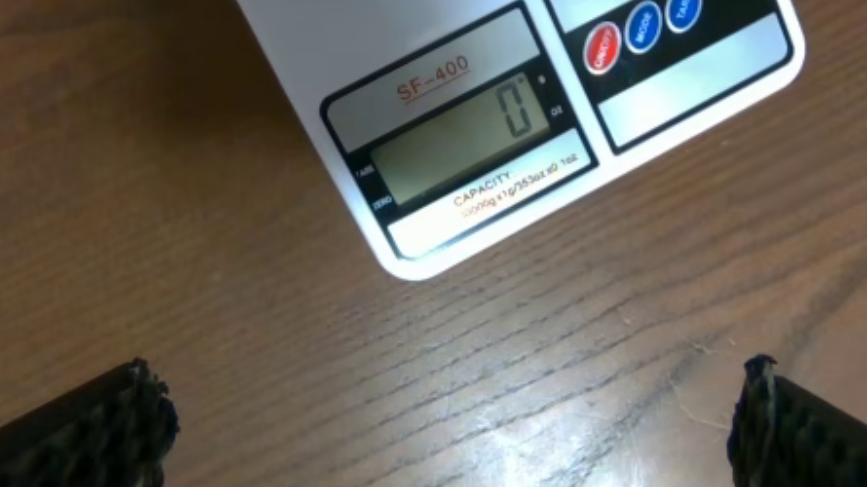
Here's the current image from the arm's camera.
How far should you strafe to line up with the display (millimetres)?
13 millimeters to the right, approximately.

Please find the distance between the scale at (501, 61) and the gripper's fingertips. Measure in millimetres.
It's 118 millimeters.

Measured only along the gripper's pointing direction, how far away from the fingertips is the display (millimetres)?
110 millimeters along the approach axis.

In the eye-in-hand camera, how far vertically is the display from the gripper's approach line (millimetres)?
Go 6 millimeters up.

